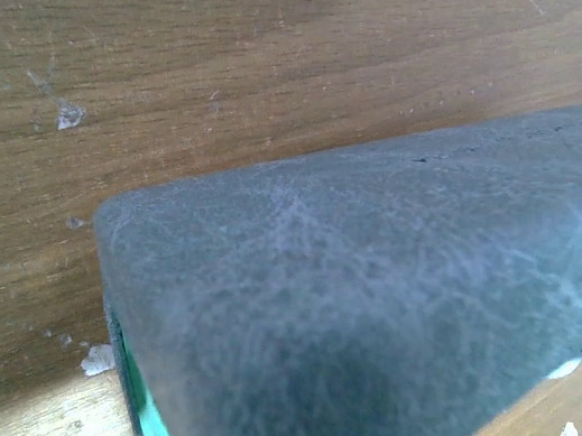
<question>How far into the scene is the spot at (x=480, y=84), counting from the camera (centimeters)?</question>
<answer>15.0 centimeters</answer>
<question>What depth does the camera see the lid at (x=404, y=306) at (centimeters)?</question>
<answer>2.9 centimeters</answer>
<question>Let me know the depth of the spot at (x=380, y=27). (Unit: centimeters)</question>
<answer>12.7 centimeters</answer>
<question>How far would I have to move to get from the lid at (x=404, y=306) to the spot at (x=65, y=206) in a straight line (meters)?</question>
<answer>0.087 meters</answer>
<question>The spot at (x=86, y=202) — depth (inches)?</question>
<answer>3.8 inches</answer>
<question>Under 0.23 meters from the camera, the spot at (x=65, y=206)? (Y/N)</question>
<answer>Y</answer>
